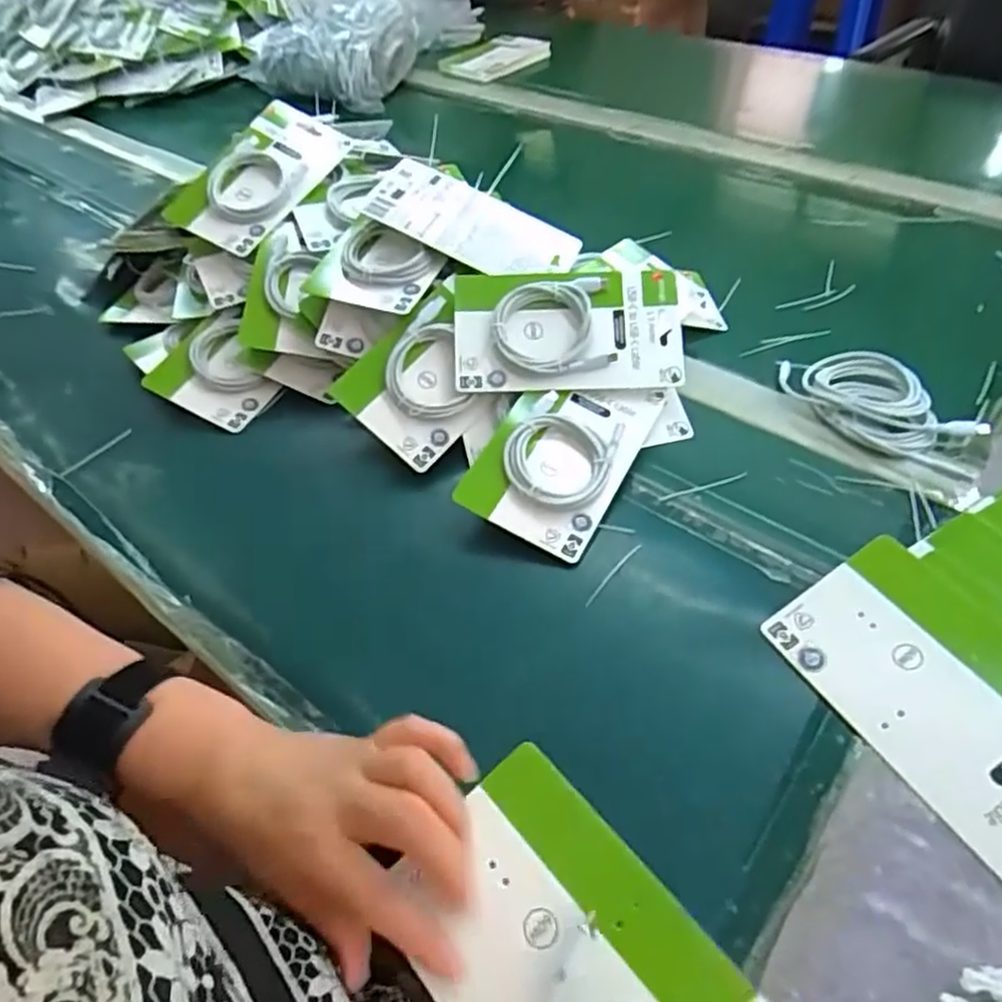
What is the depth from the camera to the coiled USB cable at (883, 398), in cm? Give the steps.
Opposite edges: (778, 363), (990, 433)
Actual size parallel to the image plane ≈ 17.9 cm
Apparent size = √((990 − 778)² + (433 − 363)²) = 223 px
Focal length ≈ 700 px
Distance = focal length × actual size / apparent size = 700 × 17.9 / 223 = 56.2 cm
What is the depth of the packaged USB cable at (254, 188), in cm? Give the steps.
Opposite edges: (314, 118), (198, 238)
Actual size parallel to the image plane ≈ 16.7 cm
Apparent size = √((314 − 198)² + (238 − 118)²) = 167 px
Distance = focal length × actual size / apparent size = 700 × 16.7 / 167 = 70.0 cm
